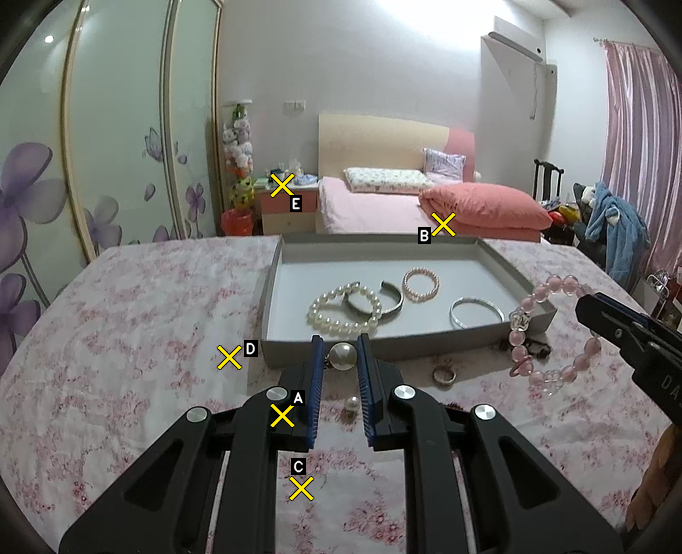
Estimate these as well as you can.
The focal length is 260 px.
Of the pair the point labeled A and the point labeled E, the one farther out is the point labeled E.
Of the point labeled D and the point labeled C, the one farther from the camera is the point labeled D.
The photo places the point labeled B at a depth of one hundred thirty-two centimetres.
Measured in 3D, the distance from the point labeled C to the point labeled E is two hundred one centimetres.
